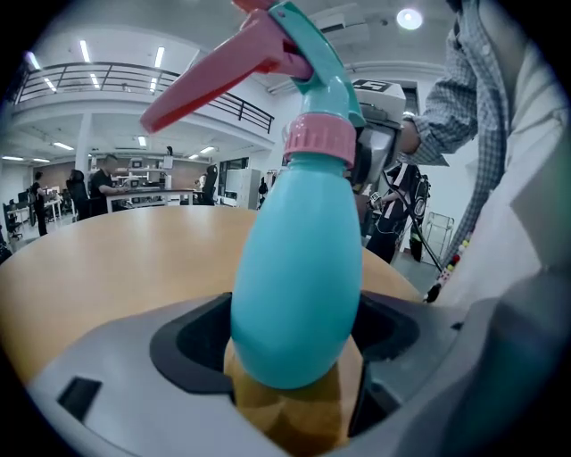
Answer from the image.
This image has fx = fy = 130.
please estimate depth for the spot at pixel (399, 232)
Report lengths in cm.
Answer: It's roughly 99.6 cm from the lens.
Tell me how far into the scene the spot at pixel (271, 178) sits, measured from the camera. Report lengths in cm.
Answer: That's 401.1 cm.
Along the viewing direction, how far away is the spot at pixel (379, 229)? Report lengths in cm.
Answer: Around 108.8 cm.
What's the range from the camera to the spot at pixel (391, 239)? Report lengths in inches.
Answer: It's 40.4 in away.
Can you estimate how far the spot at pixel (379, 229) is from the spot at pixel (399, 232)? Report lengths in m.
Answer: I'd say 0.180 m.
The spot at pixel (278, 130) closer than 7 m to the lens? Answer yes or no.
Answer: yes
